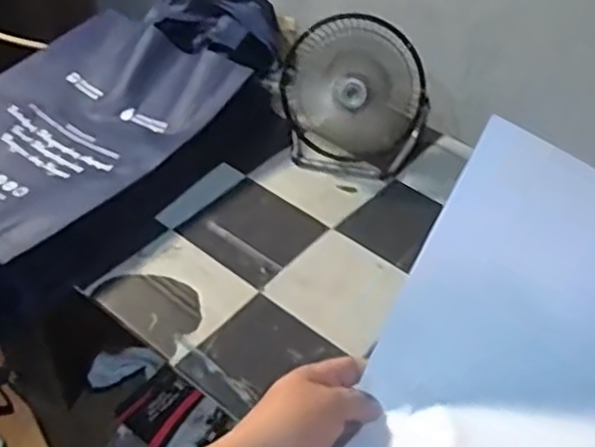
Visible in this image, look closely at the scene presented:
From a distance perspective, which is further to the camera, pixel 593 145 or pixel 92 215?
pixel 593 145

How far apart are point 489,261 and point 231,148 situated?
52.0 cm

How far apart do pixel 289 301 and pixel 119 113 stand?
36.8cm

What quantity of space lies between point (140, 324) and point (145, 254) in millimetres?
96

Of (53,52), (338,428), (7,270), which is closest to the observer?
(338,428)

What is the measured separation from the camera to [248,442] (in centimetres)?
43.2

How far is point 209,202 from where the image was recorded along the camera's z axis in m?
0.90

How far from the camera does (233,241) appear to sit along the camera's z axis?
2.793ft

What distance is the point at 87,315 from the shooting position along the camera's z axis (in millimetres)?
1260

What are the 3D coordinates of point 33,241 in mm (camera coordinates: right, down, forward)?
(-277, 19, 770)

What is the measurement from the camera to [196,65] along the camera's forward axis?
3.236 feet

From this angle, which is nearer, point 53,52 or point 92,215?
point 92,215

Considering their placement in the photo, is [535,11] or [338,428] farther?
[535,11]

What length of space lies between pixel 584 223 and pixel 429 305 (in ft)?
0.40

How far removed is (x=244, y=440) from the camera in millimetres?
434

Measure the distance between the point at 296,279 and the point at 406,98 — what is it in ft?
0.95

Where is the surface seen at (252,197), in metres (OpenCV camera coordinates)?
(-0.056, -0.033, 0.903)

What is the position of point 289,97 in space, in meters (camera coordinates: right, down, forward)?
(-0.010, -0.165, 0.948)

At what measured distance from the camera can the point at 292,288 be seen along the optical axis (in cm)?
79.8

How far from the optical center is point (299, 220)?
0.87 meters

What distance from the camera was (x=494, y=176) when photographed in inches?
19.14

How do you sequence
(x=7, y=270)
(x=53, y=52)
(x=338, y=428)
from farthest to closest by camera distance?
(x=53, y=52) > (x=7, y=270) > (x=338, y=428)

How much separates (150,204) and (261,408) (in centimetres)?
49.0
